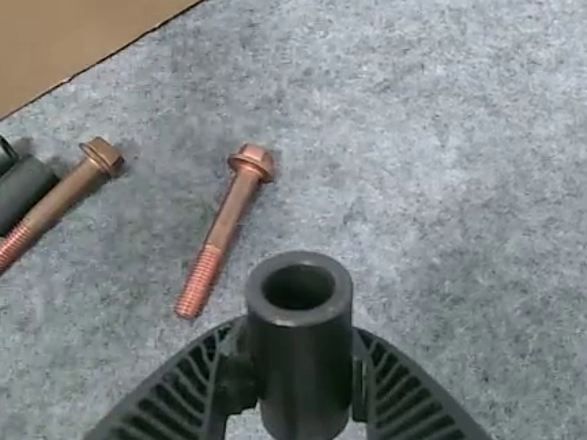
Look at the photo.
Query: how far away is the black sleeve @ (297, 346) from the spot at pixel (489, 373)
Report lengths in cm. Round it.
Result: 14 cm
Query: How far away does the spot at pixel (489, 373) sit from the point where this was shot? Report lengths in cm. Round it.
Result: 22 cm
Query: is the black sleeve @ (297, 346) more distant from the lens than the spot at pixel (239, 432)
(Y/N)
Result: N
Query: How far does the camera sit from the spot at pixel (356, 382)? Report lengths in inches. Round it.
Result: 5 in
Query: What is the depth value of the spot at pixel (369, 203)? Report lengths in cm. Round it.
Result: 26 cm
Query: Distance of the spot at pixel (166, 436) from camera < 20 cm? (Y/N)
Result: Y
